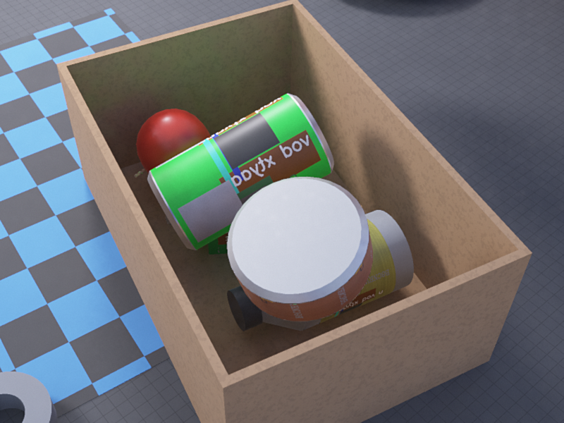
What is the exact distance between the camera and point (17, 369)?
21.20 inches

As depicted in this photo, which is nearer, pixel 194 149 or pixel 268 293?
pixel 268 293

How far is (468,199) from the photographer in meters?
0.493

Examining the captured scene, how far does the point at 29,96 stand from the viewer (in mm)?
735

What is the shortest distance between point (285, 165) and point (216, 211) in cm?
5.8

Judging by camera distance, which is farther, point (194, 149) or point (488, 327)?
point (194, 149)

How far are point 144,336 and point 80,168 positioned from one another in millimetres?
186

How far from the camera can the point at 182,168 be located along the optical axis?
53.7 cm

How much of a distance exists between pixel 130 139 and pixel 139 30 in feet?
0.673

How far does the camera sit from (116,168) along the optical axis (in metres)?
0.502

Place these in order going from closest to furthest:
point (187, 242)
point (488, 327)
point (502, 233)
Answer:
point (502, 233) < point (488, 327) < point (187, 242)

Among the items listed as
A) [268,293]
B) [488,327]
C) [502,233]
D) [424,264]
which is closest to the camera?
[268,293]

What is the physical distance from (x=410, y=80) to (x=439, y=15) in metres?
0.120

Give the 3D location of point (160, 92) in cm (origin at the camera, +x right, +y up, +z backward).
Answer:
(-9.9, 9.7, -63.1)

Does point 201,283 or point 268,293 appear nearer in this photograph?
point 268,293

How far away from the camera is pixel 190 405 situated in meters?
0.523

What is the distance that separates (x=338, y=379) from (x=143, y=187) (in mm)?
275

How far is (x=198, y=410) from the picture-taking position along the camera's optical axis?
0.505 m

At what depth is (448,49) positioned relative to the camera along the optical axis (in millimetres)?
796

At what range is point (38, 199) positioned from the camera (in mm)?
646

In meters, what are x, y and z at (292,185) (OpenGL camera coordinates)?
(0.006, 0.016, -0.475)

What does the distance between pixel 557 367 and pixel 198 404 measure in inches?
9.92

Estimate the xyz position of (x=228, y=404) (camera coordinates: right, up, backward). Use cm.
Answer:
(-2.8, -10.2, -41.2)
